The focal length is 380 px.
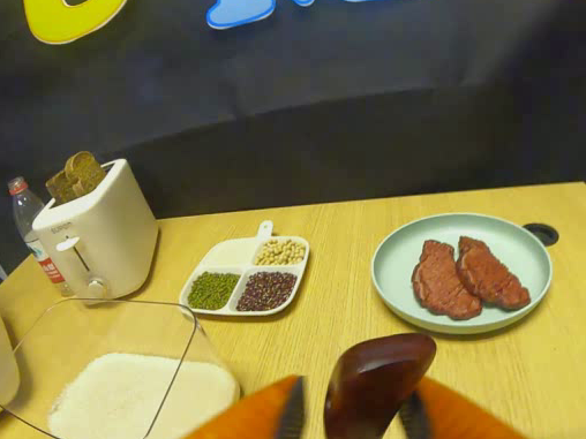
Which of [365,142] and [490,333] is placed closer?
[490,333]

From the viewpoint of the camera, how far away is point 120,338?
0.447 metres

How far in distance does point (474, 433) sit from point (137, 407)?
0.383m

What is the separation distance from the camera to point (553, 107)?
0.433 metres

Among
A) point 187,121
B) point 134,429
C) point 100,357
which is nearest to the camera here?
point 134,429

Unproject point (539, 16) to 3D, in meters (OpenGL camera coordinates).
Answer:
(0.331, 0.333, -0.360)

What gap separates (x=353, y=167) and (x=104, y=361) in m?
0.490

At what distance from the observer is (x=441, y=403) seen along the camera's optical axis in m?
0.103

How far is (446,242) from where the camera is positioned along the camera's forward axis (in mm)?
460

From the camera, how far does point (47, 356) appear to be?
442 mm

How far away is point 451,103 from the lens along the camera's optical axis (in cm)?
47.3

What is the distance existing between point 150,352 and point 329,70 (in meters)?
0.485

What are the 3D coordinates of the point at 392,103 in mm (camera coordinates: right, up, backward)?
(139, 191, -492)

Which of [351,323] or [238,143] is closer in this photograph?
[351,323]

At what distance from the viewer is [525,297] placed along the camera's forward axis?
12.67 inches

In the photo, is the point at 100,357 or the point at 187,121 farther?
the point at 187,121

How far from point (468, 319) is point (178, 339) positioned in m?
0.339

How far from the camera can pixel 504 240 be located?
0.425 m

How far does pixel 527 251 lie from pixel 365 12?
16.62 inches

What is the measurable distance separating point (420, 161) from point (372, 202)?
11.3 cm

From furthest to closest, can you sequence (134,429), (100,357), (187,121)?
1. (187,121)
2. (100,357)
3. (134,429)

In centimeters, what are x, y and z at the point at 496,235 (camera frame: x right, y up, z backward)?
(26.8, -2.4, -43.6)

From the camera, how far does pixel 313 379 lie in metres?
0.343
